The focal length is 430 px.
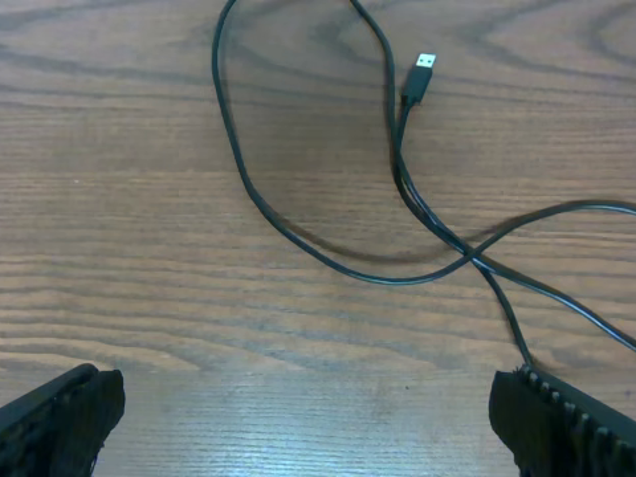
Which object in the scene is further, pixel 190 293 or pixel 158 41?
pixel 158 41

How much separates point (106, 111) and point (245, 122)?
109 mm

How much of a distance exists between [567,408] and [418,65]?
307 millimetres

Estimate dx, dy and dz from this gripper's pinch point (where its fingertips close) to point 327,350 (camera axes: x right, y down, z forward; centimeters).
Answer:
(1.0, 4.3, 20.2)

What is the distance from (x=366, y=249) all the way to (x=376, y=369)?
0.083 meters

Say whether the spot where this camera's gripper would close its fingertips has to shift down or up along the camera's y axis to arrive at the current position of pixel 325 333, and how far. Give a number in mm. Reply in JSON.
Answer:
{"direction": "down", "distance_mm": 32}

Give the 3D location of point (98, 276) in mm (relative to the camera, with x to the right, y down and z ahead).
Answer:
(-158, 27, 306)

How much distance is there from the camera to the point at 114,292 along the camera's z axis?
304mm

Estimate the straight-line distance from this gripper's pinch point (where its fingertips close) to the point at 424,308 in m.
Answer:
0.221

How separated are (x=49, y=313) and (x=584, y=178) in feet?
1.314

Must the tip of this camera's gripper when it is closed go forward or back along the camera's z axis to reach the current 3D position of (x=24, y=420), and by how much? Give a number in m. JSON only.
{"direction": "back", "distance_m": 0.028}

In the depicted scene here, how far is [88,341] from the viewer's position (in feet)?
0.978

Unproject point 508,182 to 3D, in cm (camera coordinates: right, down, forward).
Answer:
(13.9, -4.1, 31.7)

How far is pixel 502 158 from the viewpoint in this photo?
32.1 centimetres

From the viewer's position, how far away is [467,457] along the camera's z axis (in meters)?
0.285

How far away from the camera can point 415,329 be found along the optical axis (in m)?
0.299

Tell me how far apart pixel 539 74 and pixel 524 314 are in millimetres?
184

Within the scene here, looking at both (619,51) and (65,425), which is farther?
(619,51)

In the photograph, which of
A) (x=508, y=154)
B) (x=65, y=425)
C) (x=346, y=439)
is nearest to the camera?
(x=65, y=425)

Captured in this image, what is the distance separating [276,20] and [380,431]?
1.039ft

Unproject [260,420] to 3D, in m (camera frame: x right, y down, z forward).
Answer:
(-0.039, 0.123, 0.289)

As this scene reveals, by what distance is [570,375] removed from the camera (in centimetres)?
29.3

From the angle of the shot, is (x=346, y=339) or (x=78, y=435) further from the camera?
(x=346, y=339)

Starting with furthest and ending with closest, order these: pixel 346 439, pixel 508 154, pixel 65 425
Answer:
pixel 508 154 → pixel 346 439 → pixel 65 425

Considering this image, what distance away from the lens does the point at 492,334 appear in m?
0.298

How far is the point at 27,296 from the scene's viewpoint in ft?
0.997

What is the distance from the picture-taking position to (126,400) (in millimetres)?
291
